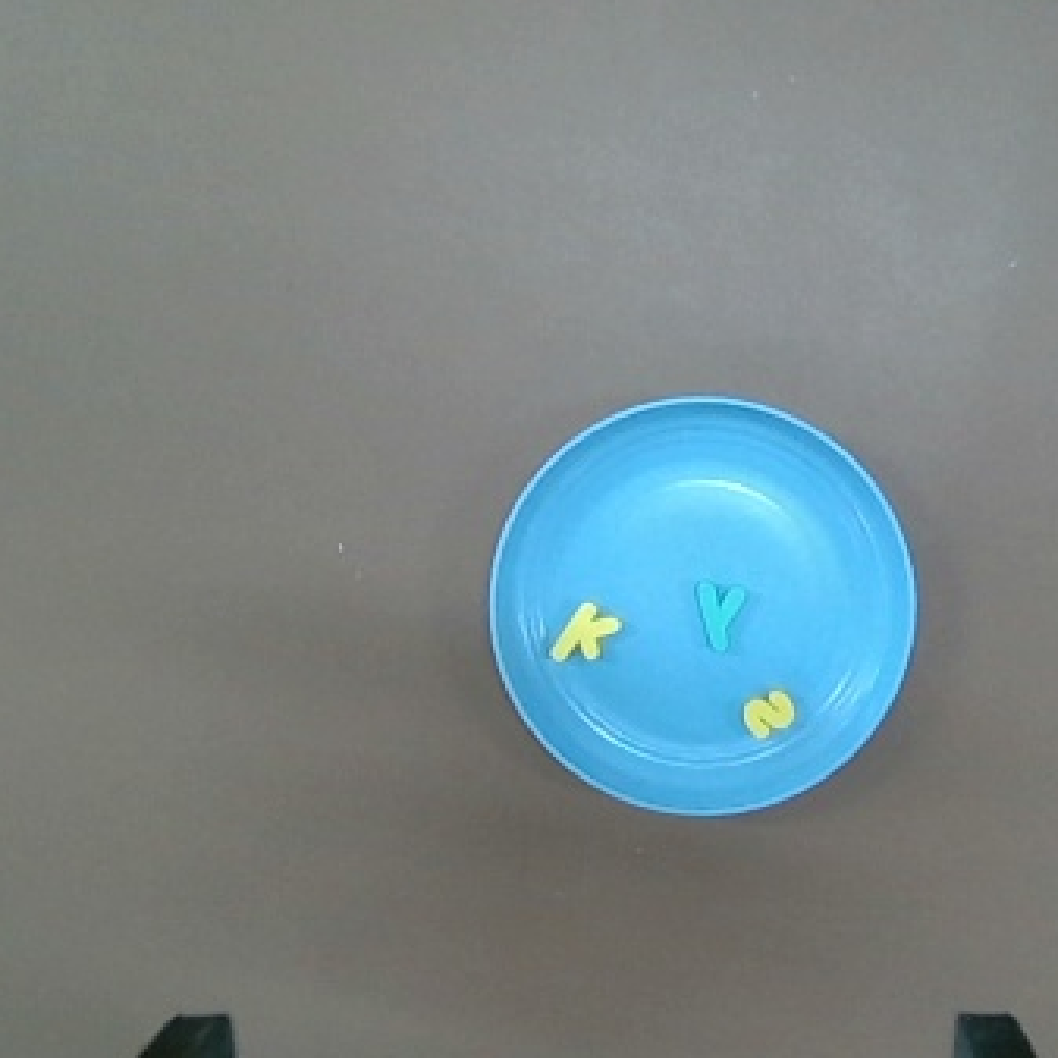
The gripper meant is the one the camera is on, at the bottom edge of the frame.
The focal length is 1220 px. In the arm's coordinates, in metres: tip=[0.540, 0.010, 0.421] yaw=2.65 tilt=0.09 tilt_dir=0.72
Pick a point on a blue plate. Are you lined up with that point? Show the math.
Blue plate: pixel (704, 582)
Spot straight below the gripper: (682, 558)
Gap right in the picture ≈ 0.010 m
Gap up in the picture ≈ -0.012 m
Picture right, in the arm's axes = (cos(yaw), sin(yaw)) = (cos(2.65), sin(2.65)) = (-0.882, 0.472)
Picture up, in the arm's axes = (-sin(yaw), cos(yaw)) = (-0.472, -0.882)
Move = gap right × picture right + gap up × picture up = 0.010 × (-0.882, 0.472) + (-0.012) × (-0.472, -0.882) = (-0.003, 0.015) m
New position = tip + move = (0.540, 0.010) + (-0.003, 0.015) = (0.537, 0.025) m
Distance to move = √((-0.003)² + 0.015²) = 0.015 m
Lined up (within 0.02 m)? 0.015 < 0.02, so yes
